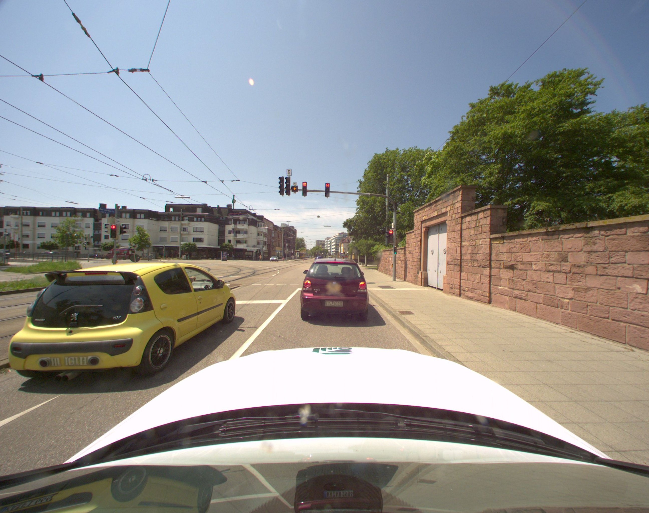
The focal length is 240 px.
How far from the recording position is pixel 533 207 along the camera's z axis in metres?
11.4

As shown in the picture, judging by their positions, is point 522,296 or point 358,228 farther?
point 358,228

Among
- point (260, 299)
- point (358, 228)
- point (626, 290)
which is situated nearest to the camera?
point (626, 290)

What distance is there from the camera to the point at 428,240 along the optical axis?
12024 millimetres

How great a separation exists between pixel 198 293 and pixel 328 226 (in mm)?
54893

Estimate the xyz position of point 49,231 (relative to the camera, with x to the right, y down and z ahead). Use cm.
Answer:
(-7161, -595, 6219)

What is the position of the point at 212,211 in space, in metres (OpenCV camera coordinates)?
(-34.41, -12.74, 71.94)

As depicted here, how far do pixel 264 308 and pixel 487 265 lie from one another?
6.56 m

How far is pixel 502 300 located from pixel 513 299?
0.39m

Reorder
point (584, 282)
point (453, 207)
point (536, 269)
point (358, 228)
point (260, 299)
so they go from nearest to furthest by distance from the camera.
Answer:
1. point (584, 282)
2. point (536, 269)
3. point (260, 299)
4. point (453, 207)
5. point (358, 228)

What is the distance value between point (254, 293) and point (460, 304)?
732 centimetres

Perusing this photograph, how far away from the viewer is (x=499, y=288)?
657 centimetres

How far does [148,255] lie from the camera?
190 feet

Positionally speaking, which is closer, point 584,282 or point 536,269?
point 584,282

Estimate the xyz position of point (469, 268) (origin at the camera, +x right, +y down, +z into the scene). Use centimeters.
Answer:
(460, 44, 795)

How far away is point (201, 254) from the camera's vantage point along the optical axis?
6929 cm

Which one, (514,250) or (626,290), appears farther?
(514,250)

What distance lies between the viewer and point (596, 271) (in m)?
4.20

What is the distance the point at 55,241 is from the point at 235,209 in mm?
44631

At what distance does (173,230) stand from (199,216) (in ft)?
25.6

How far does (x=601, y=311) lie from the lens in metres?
4.10

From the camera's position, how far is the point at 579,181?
37.8ft

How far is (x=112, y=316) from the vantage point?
3.06 meters
